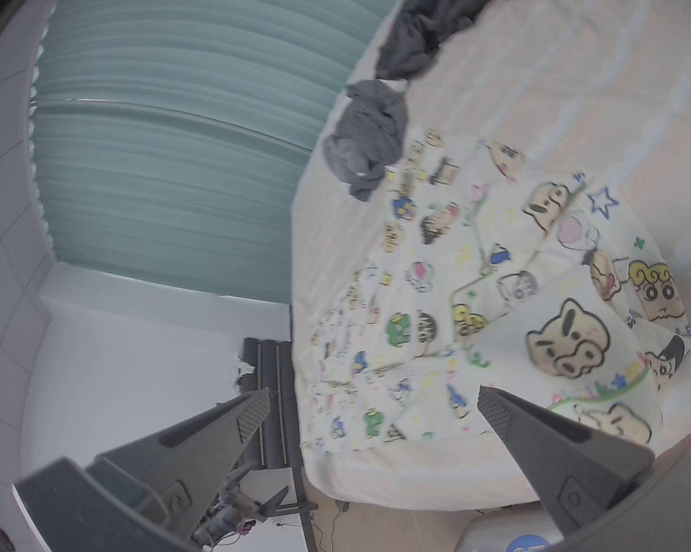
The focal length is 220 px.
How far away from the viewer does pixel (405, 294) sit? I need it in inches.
I'd say 11.7 inches.

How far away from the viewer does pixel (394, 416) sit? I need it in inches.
I'd say 9.7 inches.

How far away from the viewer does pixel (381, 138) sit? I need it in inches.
I'd say 14.2 inches.

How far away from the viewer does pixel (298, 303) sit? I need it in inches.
I'd say 32.5 inches.

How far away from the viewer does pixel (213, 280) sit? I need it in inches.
I'd say 81.9 inches.

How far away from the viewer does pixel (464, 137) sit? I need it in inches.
I'd say 8.8 inches.

